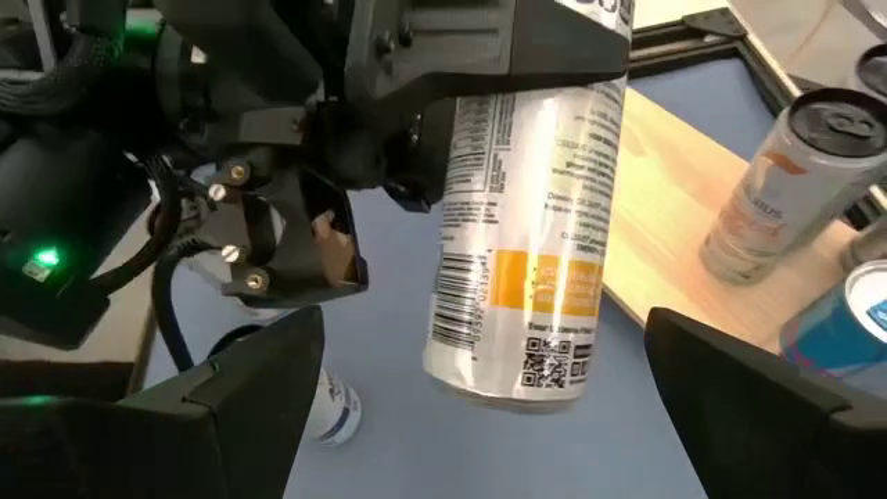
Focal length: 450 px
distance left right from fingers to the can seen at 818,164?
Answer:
19.8 centimeters to the right
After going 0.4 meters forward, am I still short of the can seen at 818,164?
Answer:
no
